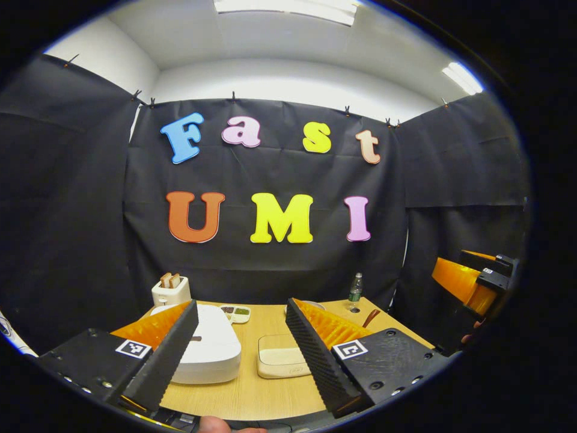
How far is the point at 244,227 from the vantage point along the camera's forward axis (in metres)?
0.979

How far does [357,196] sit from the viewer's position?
1075mm

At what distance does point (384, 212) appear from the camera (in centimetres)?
106.6

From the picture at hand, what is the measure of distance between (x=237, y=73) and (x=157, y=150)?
0.881m

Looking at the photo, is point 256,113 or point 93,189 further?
point 256,113

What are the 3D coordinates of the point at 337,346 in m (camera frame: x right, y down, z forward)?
(0.028, 0.070, 0.072)

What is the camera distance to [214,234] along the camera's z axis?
933mm

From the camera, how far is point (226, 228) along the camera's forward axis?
95.3 centimetres

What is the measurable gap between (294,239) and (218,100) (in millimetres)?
1060

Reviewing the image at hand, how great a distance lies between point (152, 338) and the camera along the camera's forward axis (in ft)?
0.208

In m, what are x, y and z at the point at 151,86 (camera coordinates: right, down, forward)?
(-0.880, -1.072, 0.774)

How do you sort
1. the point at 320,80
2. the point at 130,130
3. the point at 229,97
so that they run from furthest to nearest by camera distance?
the point at 320,80
the point at 229,97
the point at 130,130

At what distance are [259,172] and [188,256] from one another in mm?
637

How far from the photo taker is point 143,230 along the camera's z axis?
79.7cm

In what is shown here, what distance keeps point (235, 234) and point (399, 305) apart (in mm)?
1118

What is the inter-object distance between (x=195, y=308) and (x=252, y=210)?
2.921 feet

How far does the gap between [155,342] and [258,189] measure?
0.981 m

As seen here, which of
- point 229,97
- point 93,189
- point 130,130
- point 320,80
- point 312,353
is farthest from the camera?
point 320,80

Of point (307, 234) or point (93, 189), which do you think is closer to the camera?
point (93, 189)

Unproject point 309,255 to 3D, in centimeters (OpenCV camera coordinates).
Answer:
(12.0, 24.4, 104.0)

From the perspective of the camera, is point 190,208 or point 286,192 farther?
point 286,192

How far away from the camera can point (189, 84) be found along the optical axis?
2.927 feet

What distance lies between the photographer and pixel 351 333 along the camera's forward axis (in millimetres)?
89
